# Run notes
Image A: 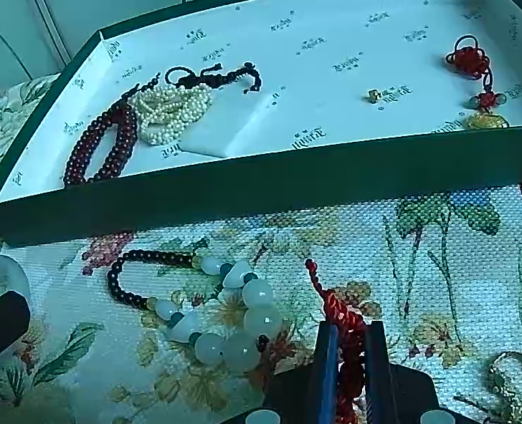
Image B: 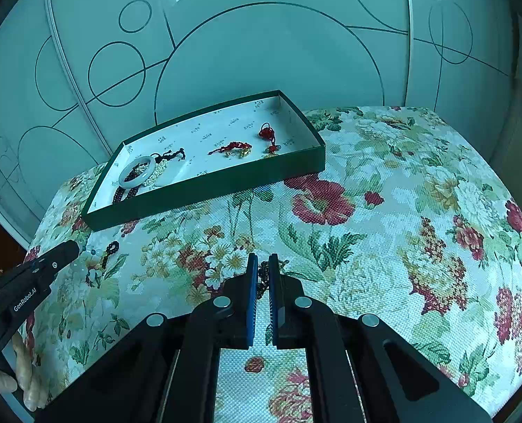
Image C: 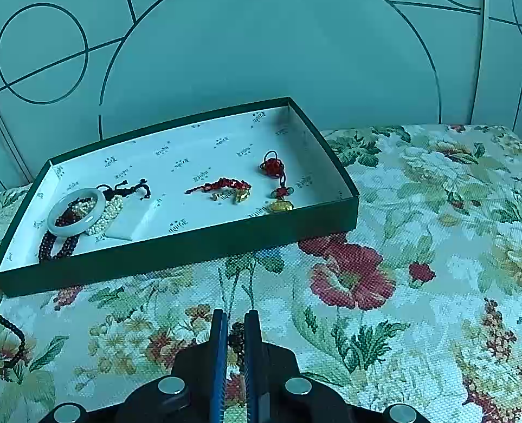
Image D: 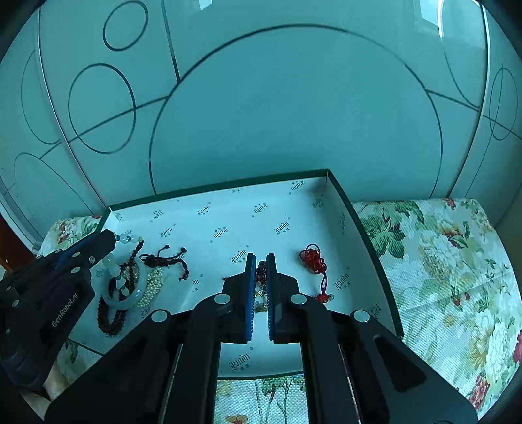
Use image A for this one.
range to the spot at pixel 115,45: 35.7 cm
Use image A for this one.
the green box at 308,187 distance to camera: 18.6 cm
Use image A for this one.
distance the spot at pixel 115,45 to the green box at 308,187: 26.6 cm
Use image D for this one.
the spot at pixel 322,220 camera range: 23.0 cm
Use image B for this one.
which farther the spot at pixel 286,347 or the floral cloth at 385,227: the floral cloth at 385,227
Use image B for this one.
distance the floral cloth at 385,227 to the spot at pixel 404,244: 2.5 cm
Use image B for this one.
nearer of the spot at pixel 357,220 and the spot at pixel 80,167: the spot at pixel 357,220
